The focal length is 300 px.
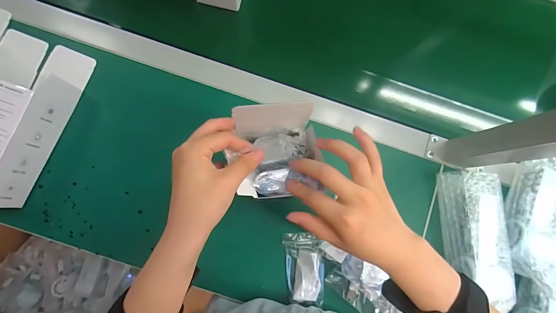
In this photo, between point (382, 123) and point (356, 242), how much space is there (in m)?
0.307

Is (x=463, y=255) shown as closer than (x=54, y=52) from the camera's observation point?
Yes

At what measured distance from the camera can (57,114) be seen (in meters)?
0.451

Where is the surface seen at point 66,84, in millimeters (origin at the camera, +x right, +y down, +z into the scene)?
(-311, -106, 447)

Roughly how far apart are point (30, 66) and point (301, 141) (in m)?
0.457

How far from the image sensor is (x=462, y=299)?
270 mm

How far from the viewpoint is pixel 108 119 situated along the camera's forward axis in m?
0.471

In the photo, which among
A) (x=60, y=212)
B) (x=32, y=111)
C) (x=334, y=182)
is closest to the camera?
(x=334, y=182)

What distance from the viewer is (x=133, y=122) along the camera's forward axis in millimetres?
473

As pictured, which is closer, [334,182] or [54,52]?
[334,182]

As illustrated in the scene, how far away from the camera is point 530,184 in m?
0.439

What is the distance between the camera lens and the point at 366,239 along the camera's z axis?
271 millimetres

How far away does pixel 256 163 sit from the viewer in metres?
0.291

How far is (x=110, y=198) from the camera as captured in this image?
460 millimetres

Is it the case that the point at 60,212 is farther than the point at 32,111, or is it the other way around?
the point at 60,212

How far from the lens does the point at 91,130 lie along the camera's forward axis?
47.0 cm

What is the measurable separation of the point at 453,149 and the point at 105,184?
0.543 metres

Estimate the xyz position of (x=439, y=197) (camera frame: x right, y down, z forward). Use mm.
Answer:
(249, 64, 470)

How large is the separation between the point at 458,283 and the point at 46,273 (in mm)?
1177

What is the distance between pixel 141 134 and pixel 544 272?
1.969 ft

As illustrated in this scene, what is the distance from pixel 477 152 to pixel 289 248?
12.20 inches

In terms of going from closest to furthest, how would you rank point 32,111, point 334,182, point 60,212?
point 334,182 → point 32,111 → point 60,212

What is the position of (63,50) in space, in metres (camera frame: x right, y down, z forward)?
(-0.342, -0.170, 0.487)
